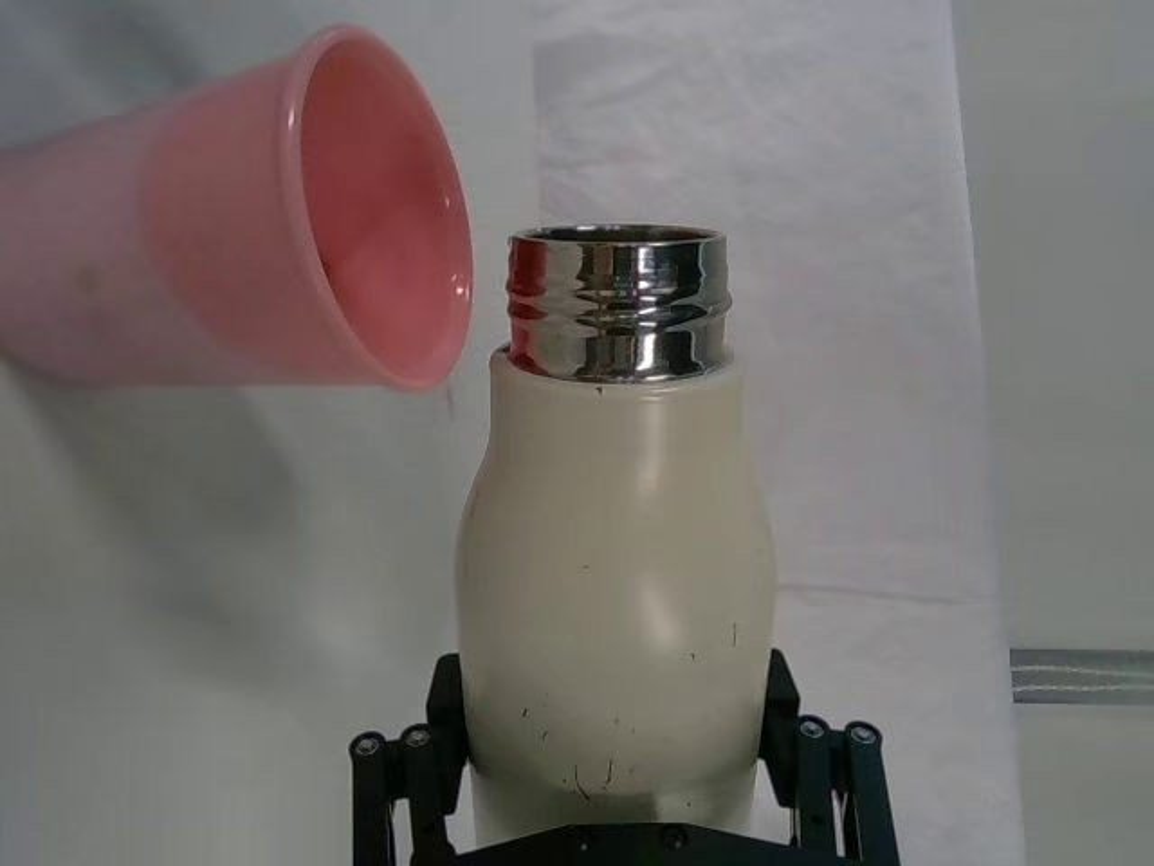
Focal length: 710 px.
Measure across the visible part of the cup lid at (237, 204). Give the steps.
True span: about 5.6 cm
Endpoints: (237, 76), (237, 383)
Span in the image = 383 - 76 = 307 px
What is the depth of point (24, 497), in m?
0.147
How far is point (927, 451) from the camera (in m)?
0.504
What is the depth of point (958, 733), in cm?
49.1
